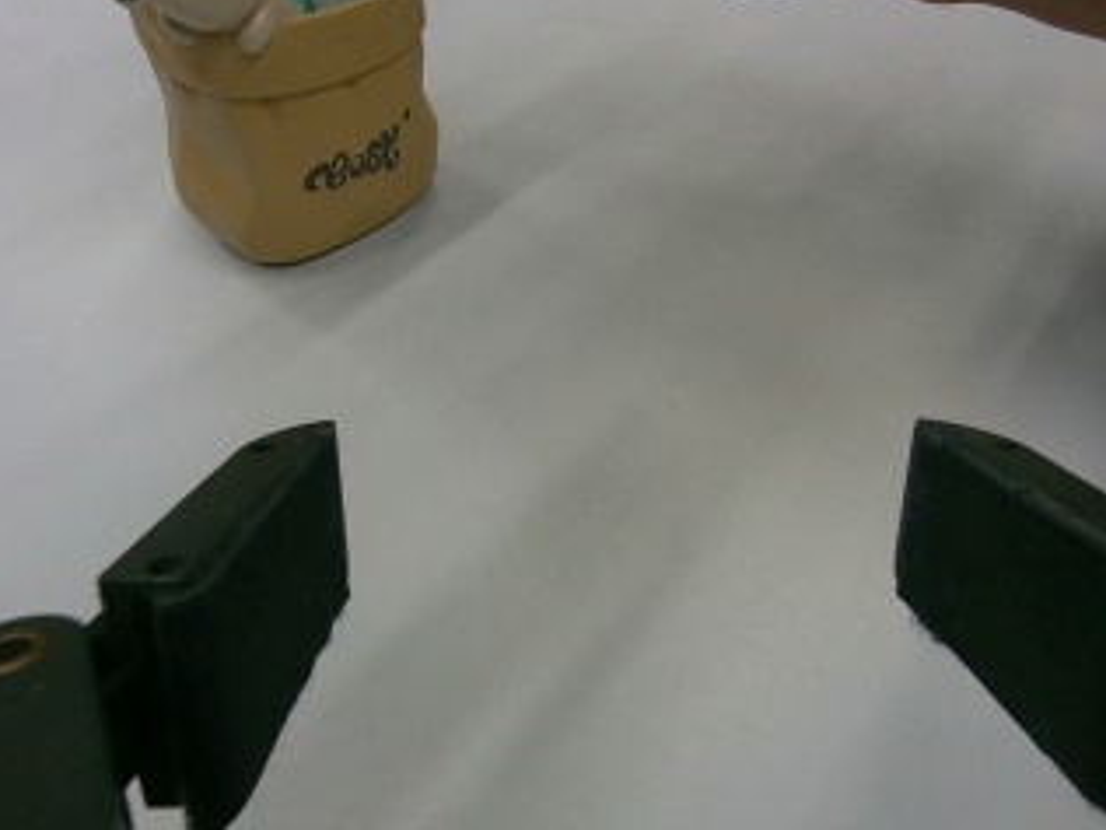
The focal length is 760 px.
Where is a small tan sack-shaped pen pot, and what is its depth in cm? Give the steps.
Pixel: (302, 134)
Opposite edges: (169, 136), (434, 120)
Size in pixels = √((434 − 169)² + (136 − 120)²) = 265 px
Real size ≈ 7.8 cm
Depth = focal length × real size / size in pixels = 760 × 7.8 / 265 = 22.4 cm
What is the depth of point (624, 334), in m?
0.239
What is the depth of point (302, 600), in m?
0.087
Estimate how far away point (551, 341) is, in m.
0.235
